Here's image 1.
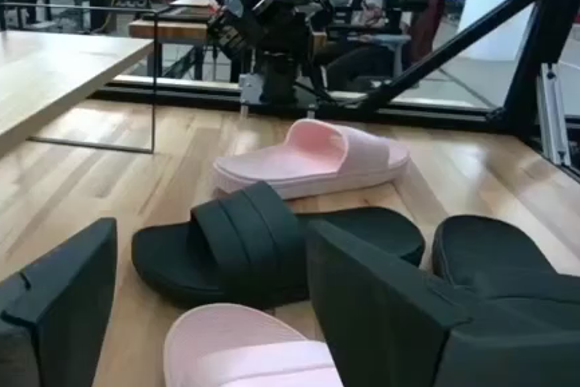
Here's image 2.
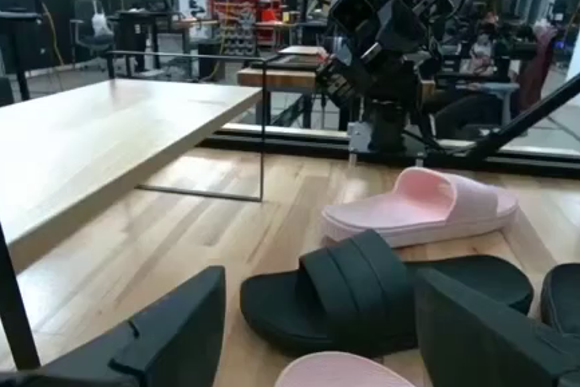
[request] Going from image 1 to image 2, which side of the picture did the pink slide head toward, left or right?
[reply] Right
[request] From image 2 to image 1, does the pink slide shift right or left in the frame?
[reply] Left
